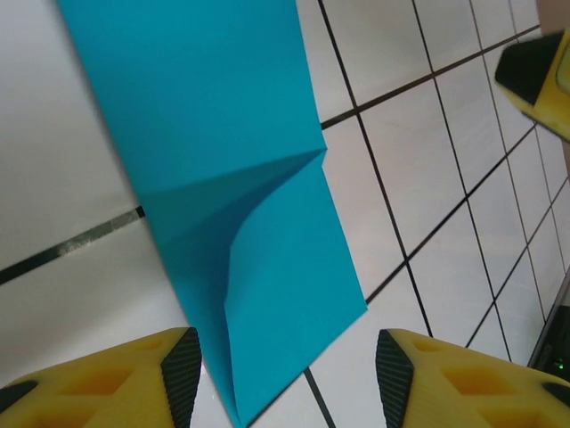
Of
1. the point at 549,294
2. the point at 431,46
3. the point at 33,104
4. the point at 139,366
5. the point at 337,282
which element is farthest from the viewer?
the point at 549,294

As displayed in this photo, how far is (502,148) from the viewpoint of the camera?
337 millimetres

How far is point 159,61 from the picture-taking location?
0.132m

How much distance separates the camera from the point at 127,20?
0.125m

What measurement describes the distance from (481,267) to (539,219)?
16.1cm

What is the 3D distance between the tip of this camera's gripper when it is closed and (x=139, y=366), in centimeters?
3.9

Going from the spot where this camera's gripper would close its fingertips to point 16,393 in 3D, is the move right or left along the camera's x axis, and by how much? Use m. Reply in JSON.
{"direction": "left", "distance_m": 0.047}

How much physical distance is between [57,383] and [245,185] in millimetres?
104

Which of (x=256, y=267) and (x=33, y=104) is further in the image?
(x=256, y=267)

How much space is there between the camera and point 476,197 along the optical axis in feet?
0.969

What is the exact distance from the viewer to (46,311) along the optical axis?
0.353 feet

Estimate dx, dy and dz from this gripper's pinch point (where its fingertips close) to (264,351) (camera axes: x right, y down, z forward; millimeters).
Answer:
(-10, 26, 63)

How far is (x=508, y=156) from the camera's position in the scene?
345 mm

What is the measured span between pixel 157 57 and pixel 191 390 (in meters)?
0.115

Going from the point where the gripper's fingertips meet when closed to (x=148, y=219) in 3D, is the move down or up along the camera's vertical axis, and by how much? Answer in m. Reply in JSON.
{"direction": "up", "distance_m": 0.033}

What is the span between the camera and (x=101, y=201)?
118 millimetres

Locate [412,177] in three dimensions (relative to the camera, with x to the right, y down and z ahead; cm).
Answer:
(8.7, -2.6, 23.7)

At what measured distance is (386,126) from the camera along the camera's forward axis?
221 millimetres

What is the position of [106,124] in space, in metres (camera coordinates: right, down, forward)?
(-0.061, -0.031, 0.120)

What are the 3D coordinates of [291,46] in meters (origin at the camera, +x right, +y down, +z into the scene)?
(0.004, -0.084, 0.174)

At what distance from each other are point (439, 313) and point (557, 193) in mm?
316

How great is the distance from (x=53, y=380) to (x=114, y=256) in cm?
6.1

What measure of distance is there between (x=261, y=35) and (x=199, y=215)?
9.0 centimetres

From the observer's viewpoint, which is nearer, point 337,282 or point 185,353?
point 185,353

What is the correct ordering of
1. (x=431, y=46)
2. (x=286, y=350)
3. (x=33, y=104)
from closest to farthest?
(x=33, y=104) < (x=286, y=350) < (x=431, y=46)

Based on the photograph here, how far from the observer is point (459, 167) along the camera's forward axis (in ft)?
0.917

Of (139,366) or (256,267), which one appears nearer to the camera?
(139,366)
